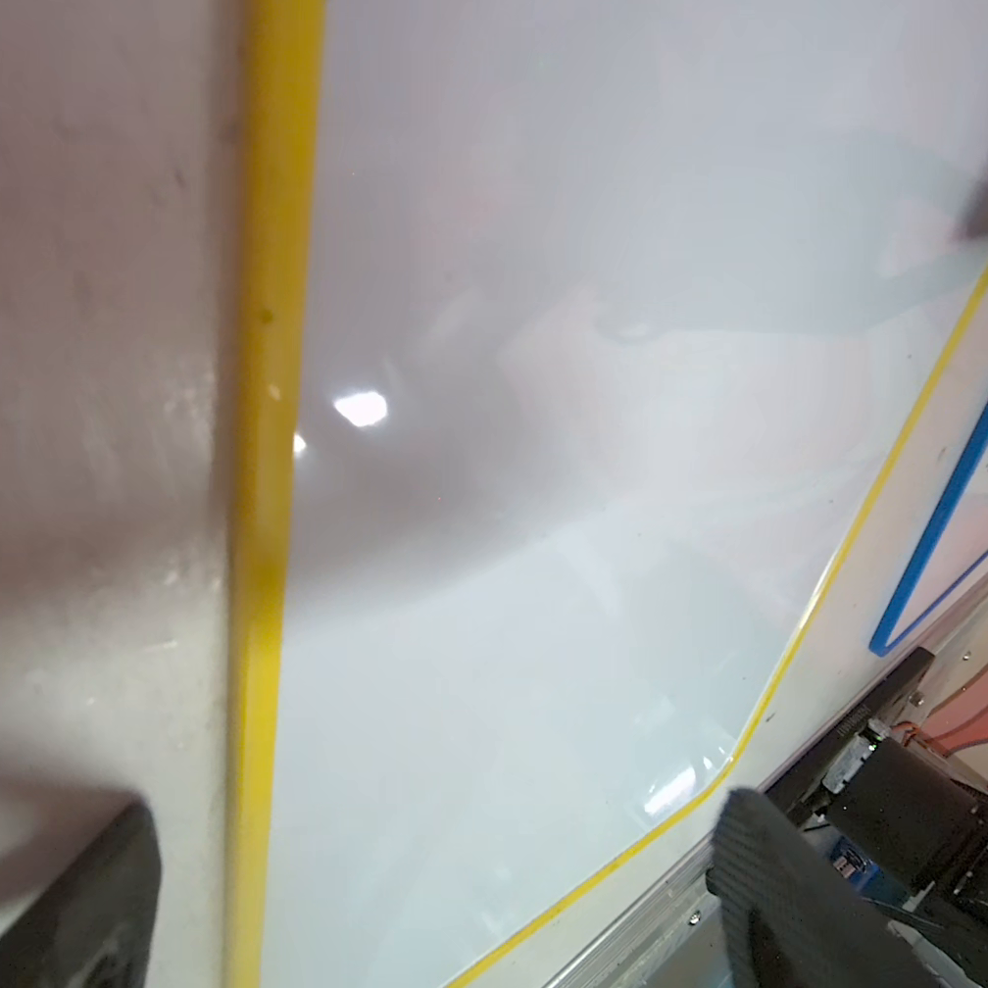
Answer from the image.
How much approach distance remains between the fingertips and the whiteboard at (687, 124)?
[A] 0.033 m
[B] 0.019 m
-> [A]
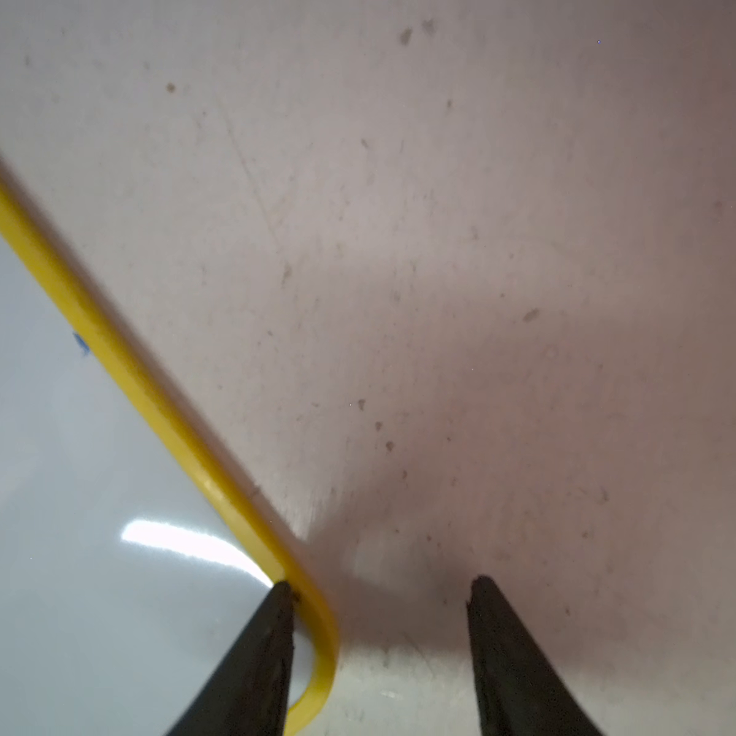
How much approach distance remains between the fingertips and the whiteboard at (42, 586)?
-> 0.008 m
